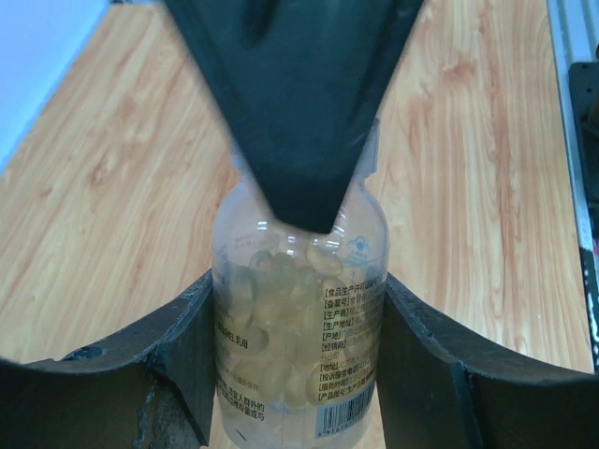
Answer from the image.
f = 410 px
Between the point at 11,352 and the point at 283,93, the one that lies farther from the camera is the point at 11,352.
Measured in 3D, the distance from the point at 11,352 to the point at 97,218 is 0.166 m.
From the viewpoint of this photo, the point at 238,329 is 0.103 m away.
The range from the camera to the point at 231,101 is 0.068 m.
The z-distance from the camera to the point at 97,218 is 0.488 m.
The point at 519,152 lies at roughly 0.442 m from the camera.
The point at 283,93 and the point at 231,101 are 0.009 m apart.
